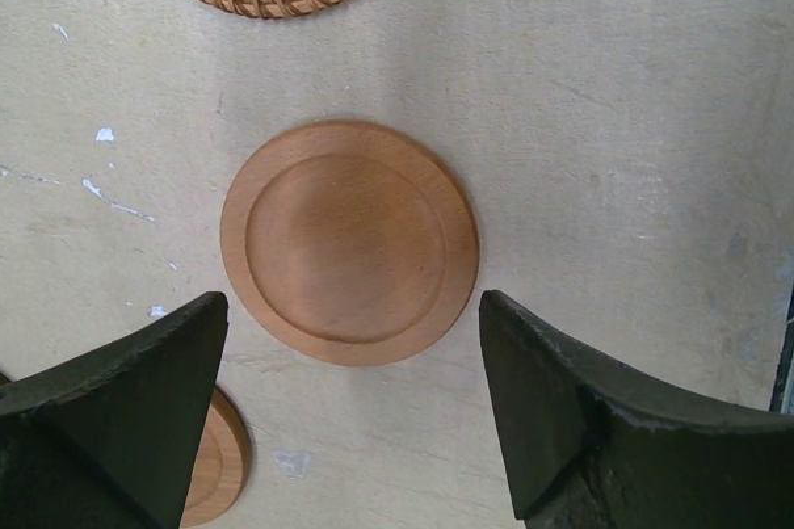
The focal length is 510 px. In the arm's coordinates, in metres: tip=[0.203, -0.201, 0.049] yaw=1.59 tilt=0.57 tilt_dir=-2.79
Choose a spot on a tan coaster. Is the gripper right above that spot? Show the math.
Tan coaster: pixel (349, 230)
Going straight down, the gripper lands at: (373, 266)
Gap right in the image: about -0.008 m
Gap up in the image: about 0.012 m
Image right, in the arm's axes = (cos(yaw), sin(yaw)) = (cos(1.59), sin(1.59)) = (-0.019, 1.000)
Image up, in the arm's axes = (-sin(yaw), cos(yaw)) = (-1.000, -0.019)
Move = gap right * image right + gap up * image up = -0.008 * (-0.019, 1.000) + 0.012 * (-1.000, -0.019) = (-0.012, -0.008) m
New position = tip + move = (0.203, -0.201) + (-0.012, -0.008) = (0.191, -0.209) m
Length of the move = sqrt((-0.012)^2 + (-0.008)^2) = 0.014 m
Lined up (within 0.02 m)? 0.014 < 0.02, so yes
